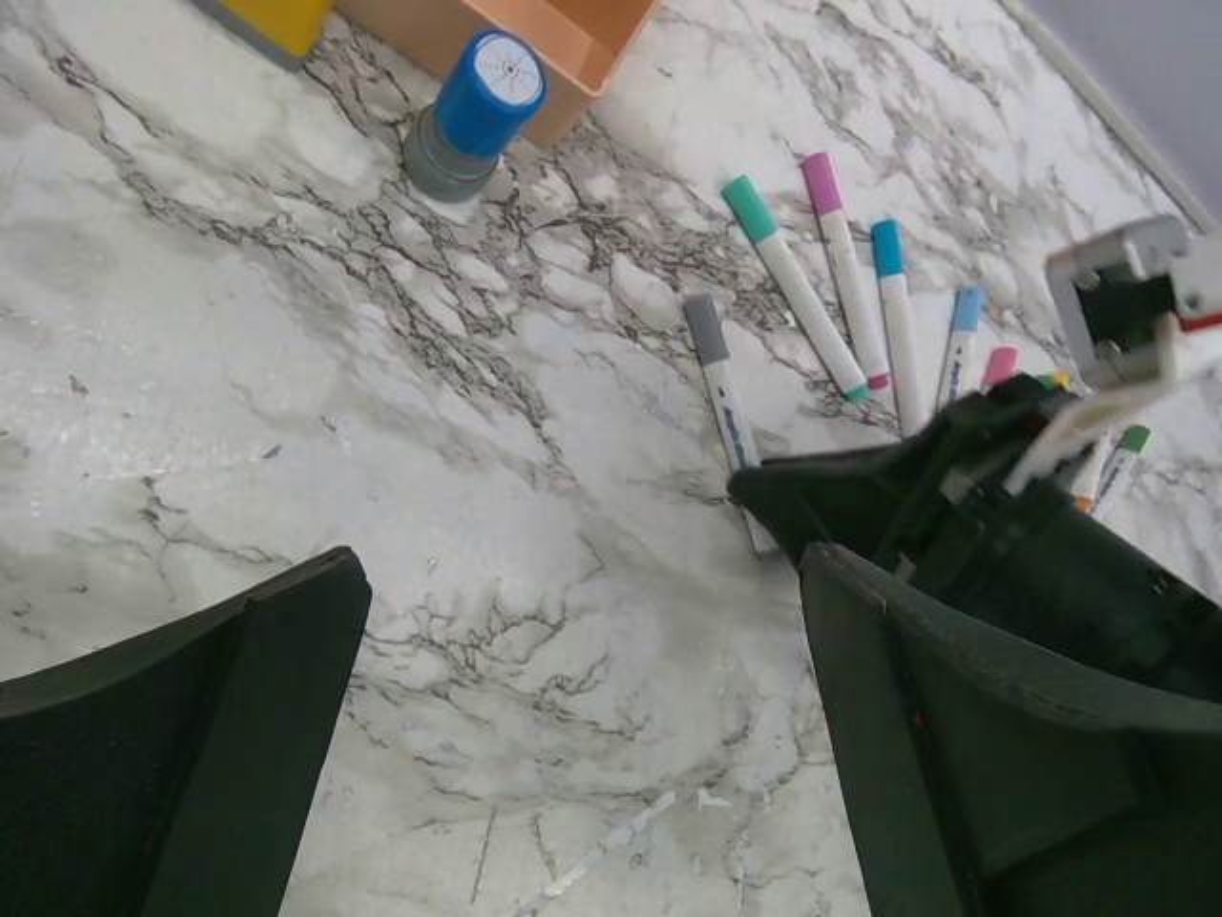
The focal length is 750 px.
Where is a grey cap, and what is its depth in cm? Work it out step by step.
Pixel: (701, 314)
Endpoints: (695, 295), (715, 361)
Size in pixels = sqrt((715 - 695)**2 + (361 - 295)**2) = 69 px
Actual size ~ 3.0 cm
Depth = focal length * actual size / size in pixels = 750 * 3.0 / 69 = 32.6 cm
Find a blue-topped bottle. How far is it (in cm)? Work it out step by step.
Pixel: (493, 90)
Endpoints: (440, 93), (508, 142)
Size in pixels = sqrt((508 - 440)**2 + (142 - 93)**2) = 84 px
Actual size ~ 2.6 cm
Depth = focal length * actual size / size in pixels = 750 * 2.6 / 84 = 23.2 cm
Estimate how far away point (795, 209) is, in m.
0.38
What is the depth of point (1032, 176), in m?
0.49
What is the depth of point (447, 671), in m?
0.26
